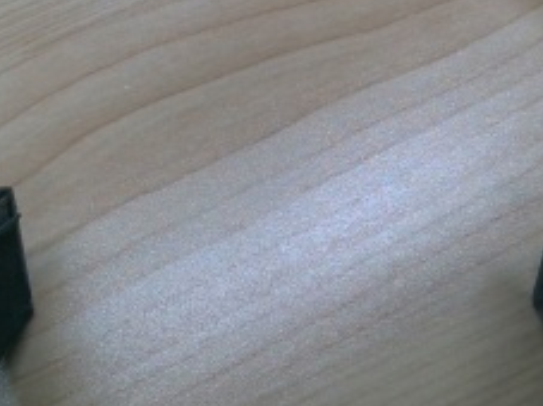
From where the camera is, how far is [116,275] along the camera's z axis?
0.324 ft

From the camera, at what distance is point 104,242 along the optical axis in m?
0.101

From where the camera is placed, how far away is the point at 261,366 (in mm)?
94

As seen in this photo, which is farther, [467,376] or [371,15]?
[371,15]

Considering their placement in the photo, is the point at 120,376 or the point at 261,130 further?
the point at 261,130

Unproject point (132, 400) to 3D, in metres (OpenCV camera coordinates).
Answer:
(-0.025, 0.035, 0.090)

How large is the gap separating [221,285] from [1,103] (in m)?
0.064

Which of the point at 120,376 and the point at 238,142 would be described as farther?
the point at 238,142

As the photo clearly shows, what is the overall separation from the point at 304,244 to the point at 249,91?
0.123 feet

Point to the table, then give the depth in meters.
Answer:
(221, 108), 0.115 meters

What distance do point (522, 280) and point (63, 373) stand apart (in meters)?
0.089

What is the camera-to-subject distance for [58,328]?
94 mm

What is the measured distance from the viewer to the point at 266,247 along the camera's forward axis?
4.06 inches

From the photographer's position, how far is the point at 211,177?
10.8cm

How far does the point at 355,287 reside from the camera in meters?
0.101

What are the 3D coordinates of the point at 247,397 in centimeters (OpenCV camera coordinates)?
(-0.4, 3.5, 9.2)

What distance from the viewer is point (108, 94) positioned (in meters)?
0.115

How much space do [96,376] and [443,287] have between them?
6.7cm
